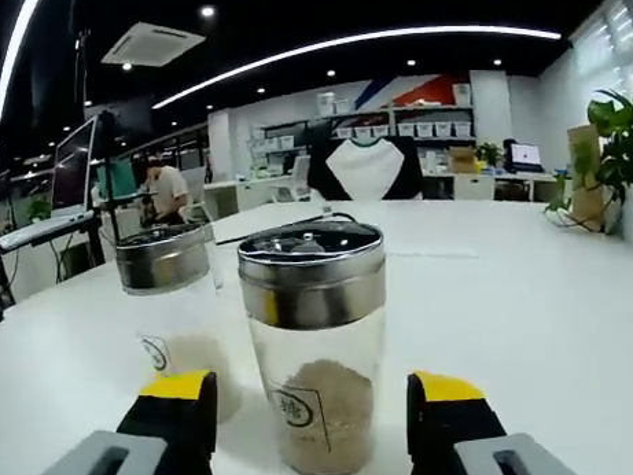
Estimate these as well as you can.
### I want to know how far the seasoning bottle near (312, 345) is from the camera. Give it in inches. Return JSON.
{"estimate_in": 3.5}

### I need to know if the surface at (420, 352) is closer than 4 inches to the camera. Return JSON.
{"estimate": false}

### At what distance from the camera does the steel cap near (309, 276) appear? Give it in inches. Return JSON.
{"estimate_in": 3.3}

### In this photo, does the surface at (168, 45) lie less than 200 inches from the point the shot was taken from? Return JSON.
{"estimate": true}

### How much distance separates the camera from the surface at (291, 256)? Give it in inches. Return JSON.
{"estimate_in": 3.5}

### Which object has the greater depth, the surface at (88, 217) or the surface at (386, 95)? Return JSON.
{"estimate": "surface at (386, 95)"}

